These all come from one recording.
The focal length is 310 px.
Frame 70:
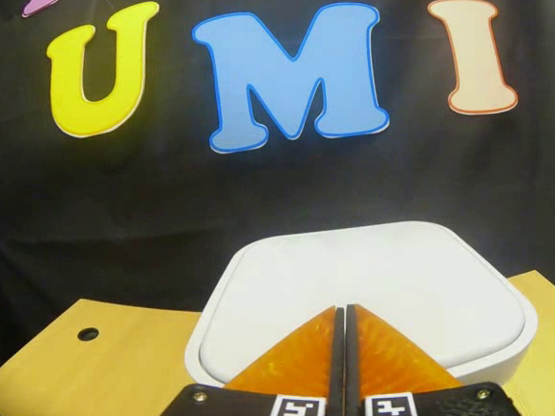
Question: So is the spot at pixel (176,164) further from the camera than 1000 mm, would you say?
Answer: No.

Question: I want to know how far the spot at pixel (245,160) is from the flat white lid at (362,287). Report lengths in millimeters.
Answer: That's roughly 402 mm.

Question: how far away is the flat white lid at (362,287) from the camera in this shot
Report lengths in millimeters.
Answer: Its depth is about 211 mm.

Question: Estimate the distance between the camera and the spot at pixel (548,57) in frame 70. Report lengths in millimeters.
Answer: 388 mm.

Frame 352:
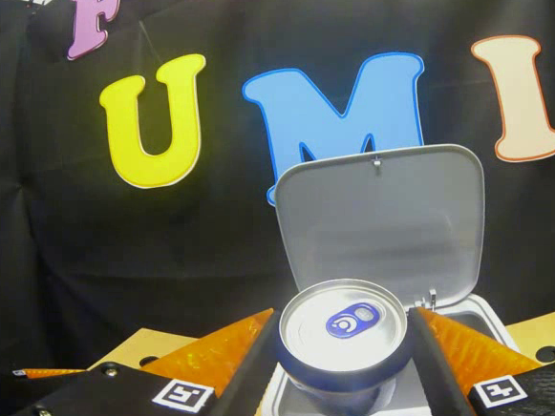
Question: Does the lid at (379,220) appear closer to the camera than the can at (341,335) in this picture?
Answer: No.

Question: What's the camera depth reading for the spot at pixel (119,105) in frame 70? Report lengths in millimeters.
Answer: That's 526 mm.

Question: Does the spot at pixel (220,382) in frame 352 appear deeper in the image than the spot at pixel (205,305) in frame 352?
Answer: No.

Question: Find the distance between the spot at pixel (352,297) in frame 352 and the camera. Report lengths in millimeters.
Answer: Around 130 mm.

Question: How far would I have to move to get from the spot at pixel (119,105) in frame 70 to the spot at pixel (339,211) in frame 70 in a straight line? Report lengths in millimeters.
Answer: Around 502 mm, point to point.

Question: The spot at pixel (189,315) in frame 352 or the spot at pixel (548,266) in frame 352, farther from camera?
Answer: Farther: the spot at pixel (189,315) in frame 352

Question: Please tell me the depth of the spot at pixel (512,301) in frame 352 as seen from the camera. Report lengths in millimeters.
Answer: It's 518 mm away.

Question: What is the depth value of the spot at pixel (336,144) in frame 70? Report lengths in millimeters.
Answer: About 533 mm.

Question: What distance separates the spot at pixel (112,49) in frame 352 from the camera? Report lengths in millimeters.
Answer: It's 585 mm away.

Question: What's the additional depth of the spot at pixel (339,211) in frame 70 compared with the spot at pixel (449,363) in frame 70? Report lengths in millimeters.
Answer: Estimated 451 mm.

